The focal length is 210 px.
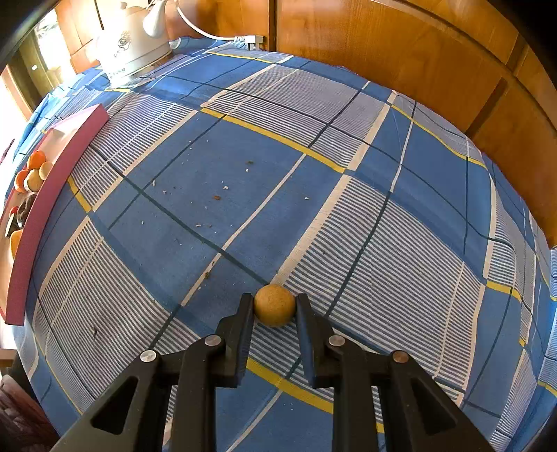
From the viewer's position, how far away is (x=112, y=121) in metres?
0.190

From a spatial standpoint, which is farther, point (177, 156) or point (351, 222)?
point (177, 156)

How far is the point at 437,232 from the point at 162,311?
21.9 centimetres

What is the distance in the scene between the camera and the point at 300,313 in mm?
102

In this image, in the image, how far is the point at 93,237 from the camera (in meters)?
0.134

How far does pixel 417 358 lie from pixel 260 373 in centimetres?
10.8

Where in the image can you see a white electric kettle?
(129, 45)

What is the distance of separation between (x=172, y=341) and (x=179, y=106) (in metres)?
0.240

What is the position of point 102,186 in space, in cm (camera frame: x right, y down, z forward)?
(-16.6, -5.5, 15.3)

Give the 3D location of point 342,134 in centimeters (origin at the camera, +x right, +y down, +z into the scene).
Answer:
(6.5, -10.4, 17.7)

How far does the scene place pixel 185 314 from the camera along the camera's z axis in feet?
0.391

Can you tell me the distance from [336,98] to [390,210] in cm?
15.3

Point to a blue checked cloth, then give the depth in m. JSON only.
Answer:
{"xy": [209, 167], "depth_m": 0.161}

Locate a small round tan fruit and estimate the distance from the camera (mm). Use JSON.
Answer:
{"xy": [274, 305], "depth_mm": 109}

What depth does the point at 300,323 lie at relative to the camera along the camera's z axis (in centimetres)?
9.9

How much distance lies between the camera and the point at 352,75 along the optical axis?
227 mm

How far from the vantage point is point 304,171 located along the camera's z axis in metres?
0.160

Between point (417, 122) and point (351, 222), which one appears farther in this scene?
point (417, 122)

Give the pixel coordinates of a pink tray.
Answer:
(60, 180)

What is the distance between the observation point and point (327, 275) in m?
0.131

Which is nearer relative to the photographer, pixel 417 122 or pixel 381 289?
pixel 381 289
